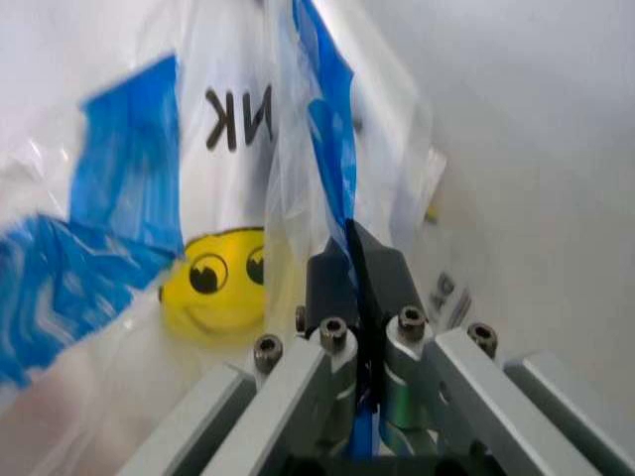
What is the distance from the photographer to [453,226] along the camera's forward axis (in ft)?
0.933

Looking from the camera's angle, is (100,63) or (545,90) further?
(100,63)

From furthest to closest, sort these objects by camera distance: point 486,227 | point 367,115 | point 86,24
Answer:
point 86,24 → point 486,227 → point 367,115

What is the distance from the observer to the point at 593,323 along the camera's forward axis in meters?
0.274

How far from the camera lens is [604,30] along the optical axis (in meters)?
0.209

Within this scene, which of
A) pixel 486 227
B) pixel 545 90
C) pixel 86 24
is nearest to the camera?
pixel 545 90

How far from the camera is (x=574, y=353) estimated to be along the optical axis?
0.289 metres

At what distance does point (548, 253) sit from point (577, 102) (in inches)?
3.63

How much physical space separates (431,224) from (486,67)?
0.099 m

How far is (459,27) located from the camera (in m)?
0.236

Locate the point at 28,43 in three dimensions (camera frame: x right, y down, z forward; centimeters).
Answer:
(-34.8, -18.1, 39.2)

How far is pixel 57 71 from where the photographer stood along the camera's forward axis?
39.1cm

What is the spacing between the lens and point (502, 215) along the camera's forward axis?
27.0 cm

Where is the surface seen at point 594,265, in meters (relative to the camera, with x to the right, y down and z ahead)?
(0.230, 0.015, 0.258)

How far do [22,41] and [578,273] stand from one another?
628 millimetres

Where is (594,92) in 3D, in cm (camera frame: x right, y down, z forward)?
(19.7, -7.7, 22.1)

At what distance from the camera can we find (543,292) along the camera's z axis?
28.0cm

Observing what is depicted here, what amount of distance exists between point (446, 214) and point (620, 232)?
126mm

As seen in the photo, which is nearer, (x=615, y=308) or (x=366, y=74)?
(x=366, y=74)

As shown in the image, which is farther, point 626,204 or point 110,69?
point 110,69

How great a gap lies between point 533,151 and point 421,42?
107 millimetres

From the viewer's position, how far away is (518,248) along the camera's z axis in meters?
0.275
